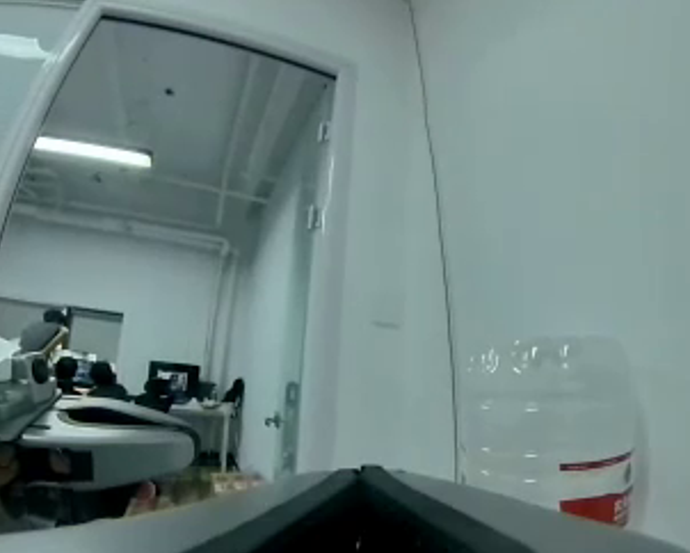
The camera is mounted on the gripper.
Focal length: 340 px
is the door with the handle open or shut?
it's open, swung into the room.
Could you figure out which of the spot at pixel [142, 67] and the spot at pixel [67, 179] is farther away? Format: JSON
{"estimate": "spot at pixel [67, 179]"}
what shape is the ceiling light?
it's long and narrow, like a straight bar.
So how far away from us is the spot at pixel [337, 318] in this picture, in metres? Format: JSON
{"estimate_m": 0.99}
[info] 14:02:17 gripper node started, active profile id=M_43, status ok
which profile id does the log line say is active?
M_43
Would you say the bottle near [551, 428] is behind the spot at pixel [76, 145], depth-wise, from the camera's view? Format: JSON
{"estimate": false}
Say the depth of the spot at pixel [117, 474]. Use metres. Format: JSON
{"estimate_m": 0.16}
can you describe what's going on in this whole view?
it's an indoor space with plain pale walls, looking through a doorway into a room with a lit ceiling light, a desk and some screens. a big clear plastic container with a red and white label stands on the right, and some grey and white equipment is on the left. dark gripper parts poke in along the bottom edge.
